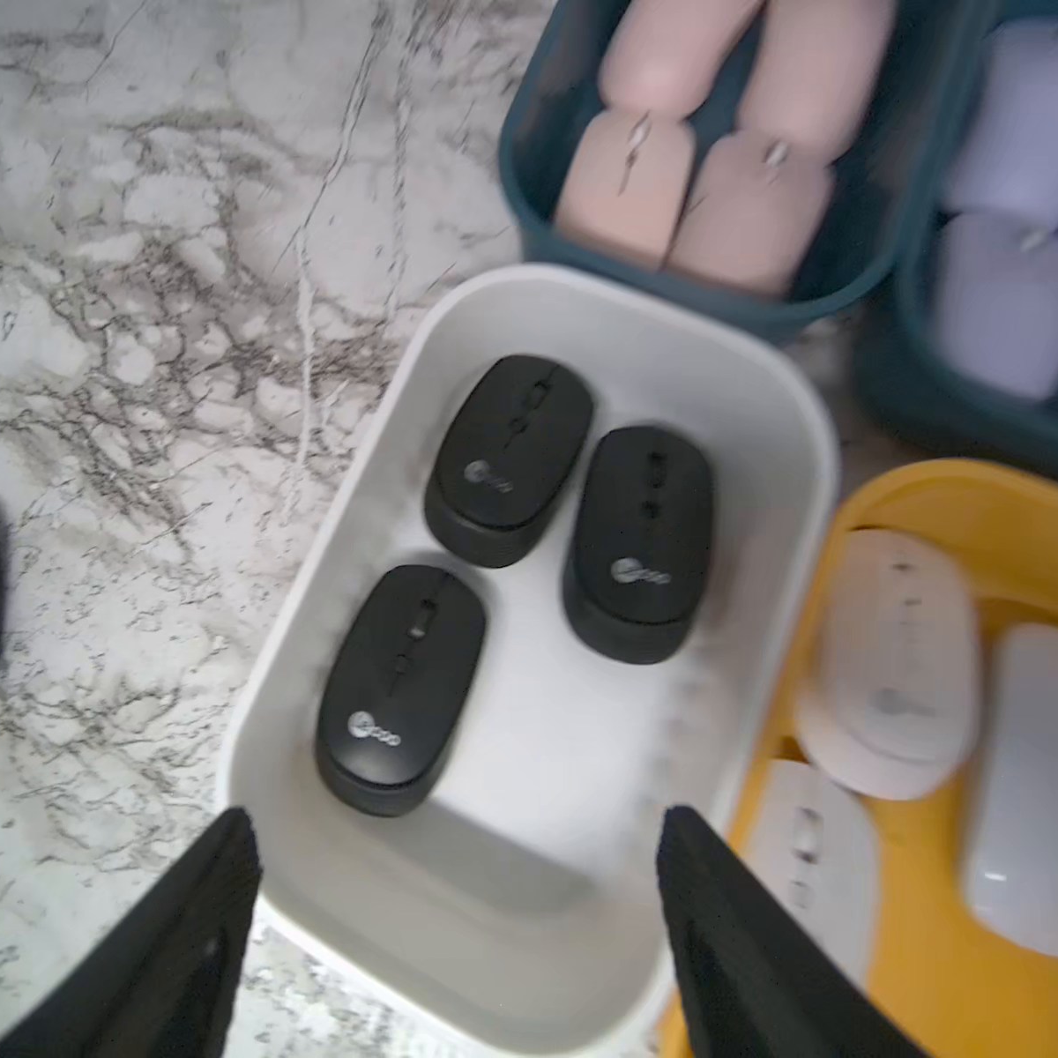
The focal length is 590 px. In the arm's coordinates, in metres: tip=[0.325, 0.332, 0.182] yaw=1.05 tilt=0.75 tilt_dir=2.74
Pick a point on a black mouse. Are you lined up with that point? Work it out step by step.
Black mouse: pixel (398, 681)
Where the gripper would land if lowered straight down: (508, 755)
Gap right in the image: about -0.043 m
Gap up in the image: about 0.028 m
Image right, in the arm's axes = (cos(yaw), sin(yaw)) = (cos(1.05), sin(1.05)) = (0.498, 0.867)
Image up, in the arm's axes = (-sin(yaw), cos(yaw)) = (-0.867, 0.498)
Move = gap right * image right + gap up * image up = -0.043 * (0.498, 0.867) + 0.028 * (-0.867, 0.498) = (-0.046, -0.023) m
Goal = tip + move = (0.325, 0.332) + (-0.046, -0.023) = (0.279, 0.309) m
Length of the move = sqrt((-0.046)^2 + (-0.023)^2) = 0.051 m
Lined up (within 0.02 m)? 0.051 >= 0.02, so no
